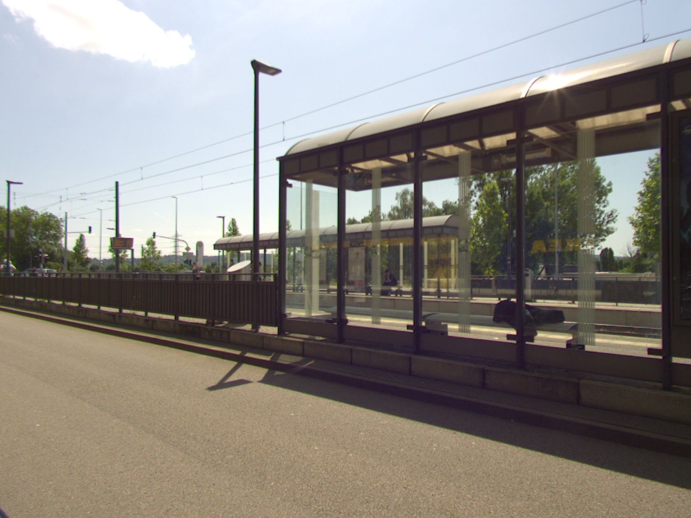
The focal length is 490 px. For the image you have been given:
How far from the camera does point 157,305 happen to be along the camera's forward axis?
10.8 meters

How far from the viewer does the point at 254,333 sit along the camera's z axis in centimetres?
846

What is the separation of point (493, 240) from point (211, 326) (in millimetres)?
31489

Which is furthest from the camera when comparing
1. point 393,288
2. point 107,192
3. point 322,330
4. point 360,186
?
point 107,192

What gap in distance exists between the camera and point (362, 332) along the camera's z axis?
27.7 feet

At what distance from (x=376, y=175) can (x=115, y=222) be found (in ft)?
136

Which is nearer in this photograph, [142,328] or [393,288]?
[142,328]

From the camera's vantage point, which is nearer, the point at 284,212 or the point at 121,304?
the point at 284,212

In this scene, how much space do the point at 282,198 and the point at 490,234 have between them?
109 ft

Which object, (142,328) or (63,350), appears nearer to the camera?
(63,350)

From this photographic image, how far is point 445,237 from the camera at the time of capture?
68.0 feet

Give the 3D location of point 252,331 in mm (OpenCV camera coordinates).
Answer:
(-1595, 1226, 8671)

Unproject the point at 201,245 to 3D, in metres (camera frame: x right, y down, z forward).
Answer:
(-9.89, -0.93, 34.61)

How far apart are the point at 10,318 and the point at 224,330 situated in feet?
35.3

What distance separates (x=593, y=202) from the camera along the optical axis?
184 inches

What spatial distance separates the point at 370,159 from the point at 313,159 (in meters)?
1.22

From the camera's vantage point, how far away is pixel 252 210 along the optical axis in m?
8.70

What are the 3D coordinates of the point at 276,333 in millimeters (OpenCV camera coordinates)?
(-1161, 1240, 8505)

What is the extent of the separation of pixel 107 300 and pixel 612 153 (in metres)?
11.8

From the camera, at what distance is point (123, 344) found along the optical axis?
10081mm

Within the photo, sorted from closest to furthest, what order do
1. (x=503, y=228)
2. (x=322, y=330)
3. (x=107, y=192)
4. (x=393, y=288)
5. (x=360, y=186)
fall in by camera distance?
1. (x=322, y=330)
2. (x=360, y=186)
3. (x=393, y=288)
4. (x=503, y=228)
5. (x=107, y=192)

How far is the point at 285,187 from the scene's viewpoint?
8022 millimetres

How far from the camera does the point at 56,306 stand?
53.3ft
